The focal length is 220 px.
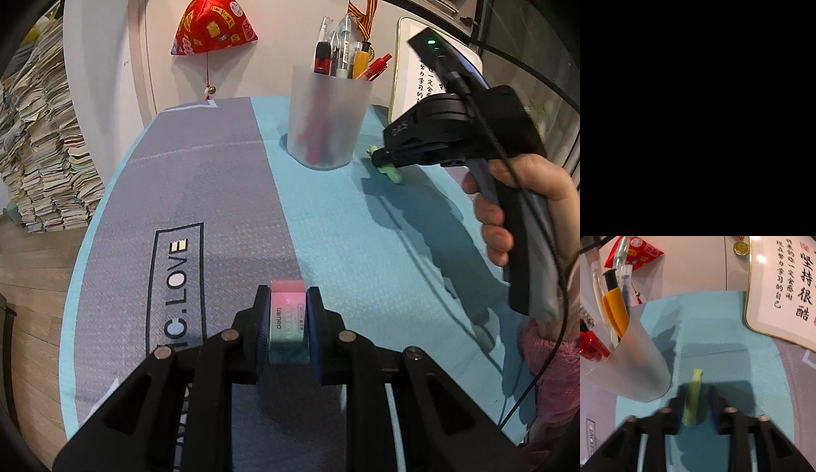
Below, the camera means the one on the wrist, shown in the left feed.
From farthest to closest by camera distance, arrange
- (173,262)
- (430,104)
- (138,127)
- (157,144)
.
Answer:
(138,127)
(157,144)
(173,262)
(430,104)

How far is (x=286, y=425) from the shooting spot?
0.263ft

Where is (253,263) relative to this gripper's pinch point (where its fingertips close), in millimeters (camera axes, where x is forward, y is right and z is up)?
(10, -24, 18)

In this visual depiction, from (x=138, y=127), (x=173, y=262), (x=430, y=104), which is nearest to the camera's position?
(x=430, y=104)

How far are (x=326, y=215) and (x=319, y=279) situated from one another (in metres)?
0.057

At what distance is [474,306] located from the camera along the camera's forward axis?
0.420 feet

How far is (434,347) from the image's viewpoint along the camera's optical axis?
0.359 feet

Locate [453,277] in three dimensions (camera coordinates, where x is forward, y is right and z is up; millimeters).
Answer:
(145, 133, -33)

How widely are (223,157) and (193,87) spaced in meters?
0.446

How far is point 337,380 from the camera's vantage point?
2.53 inches

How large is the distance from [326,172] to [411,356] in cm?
18.3

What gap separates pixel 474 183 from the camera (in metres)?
0.112

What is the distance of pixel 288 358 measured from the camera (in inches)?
3.86

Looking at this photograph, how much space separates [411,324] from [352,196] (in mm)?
118

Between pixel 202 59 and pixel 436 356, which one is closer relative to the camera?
pixel 436 356

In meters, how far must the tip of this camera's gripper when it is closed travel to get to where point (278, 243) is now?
0.038

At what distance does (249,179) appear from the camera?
19.2 cm

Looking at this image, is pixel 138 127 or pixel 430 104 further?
pixel 138 127

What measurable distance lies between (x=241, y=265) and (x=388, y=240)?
0.111 m

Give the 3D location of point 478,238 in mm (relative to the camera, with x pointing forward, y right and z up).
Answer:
(178, 204, -1)

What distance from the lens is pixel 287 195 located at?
0.602 feet

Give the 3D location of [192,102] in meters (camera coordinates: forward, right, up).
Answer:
(0.324, -0.181, 0.245)

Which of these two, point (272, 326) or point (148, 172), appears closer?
point (272, 326)

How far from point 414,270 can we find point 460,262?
60 mm

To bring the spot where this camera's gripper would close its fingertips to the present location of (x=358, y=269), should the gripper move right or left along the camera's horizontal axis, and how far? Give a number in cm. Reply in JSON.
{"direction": "right", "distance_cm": 4.6}

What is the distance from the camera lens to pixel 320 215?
0.172m

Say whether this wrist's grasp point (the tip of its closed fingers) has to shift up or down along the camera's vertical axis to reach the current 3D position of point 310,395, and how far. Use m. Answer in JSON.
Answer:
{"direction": "down", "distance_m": 0.046}
